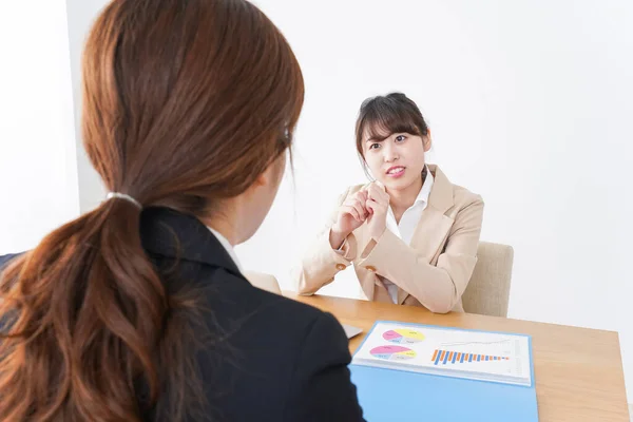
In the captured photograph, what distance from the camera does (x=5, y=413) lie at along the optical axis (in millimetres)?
563

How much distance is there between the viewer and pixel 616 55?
241cm

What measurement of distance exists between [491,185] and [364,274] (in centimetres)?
123

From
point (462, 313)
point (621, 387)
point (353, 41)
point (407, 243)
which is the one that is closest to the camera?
point (621, 387)

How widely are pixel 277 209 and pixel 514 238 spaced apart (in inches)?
53.3

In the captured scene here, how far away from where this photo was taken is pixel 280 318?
1.83ft

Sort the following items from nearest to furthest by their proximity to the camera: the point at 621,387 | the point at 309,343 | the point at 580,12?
the point at 309,343 < the point at 621,387 < the point at 580,12

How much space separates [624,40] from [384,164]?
4.56ft

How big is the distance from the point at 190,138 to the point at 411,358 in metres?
0.77

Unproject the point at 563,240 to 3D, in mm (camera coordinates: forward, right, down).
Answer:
(2592, 1149, 135)

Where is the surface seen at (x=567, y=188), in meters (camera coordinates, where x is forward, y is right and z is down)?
(2.56, 1.15, -0.10)

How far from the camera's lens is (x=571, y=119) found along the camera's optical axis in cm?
251

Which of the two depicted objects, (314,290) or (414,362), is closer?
(414,362)

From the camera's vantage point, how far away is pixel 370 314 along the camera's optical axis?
1453 mm

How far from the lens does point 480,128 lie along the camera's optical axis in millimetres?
2686

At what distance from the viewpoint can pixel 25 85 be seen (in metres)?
2.30

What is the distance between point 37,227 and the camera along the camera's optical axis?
94.0 inches

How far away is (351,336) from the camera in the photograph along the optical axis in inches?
50.7

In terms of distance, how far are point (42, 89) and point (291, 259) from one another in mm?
1622

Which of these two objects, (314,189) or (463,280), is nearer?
(463,280)

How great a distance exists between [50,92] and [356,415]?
2303mm

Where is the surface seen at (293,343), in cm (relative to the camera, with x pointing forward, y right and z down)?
(54, -2, 13)
